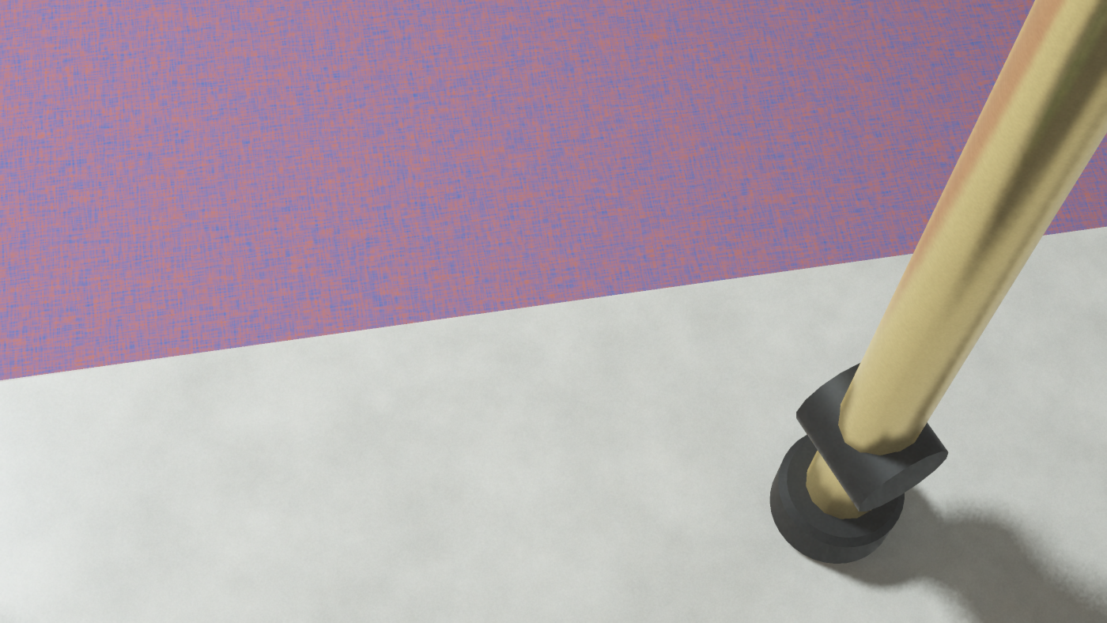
shallower of point 459,402 and point 938,302: Point 938,302
camera depth of point 754,609: 83.5 cm
point 260,198 range from camera: 168.3 cm
depth of point 1063,218: 171.8 cm
